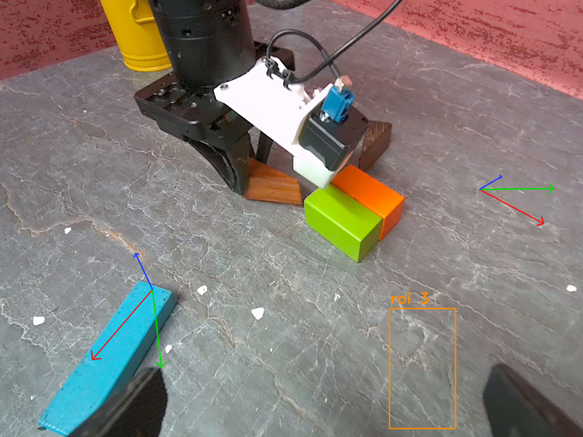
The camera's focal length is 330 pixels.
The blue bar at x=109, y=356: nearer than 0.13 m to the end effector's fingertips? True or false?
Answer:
False.
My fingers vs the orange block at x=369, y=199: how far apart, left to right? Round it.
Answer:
Right: 0.04 m.
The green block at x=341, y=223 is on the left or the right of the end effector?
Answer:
Right.
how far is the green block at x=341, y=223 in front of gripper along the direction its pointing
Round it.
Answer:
Roughly 0.17 m.
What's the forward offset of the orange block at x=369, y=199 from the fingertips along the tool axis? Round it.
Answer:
Roughly 0.19 m.
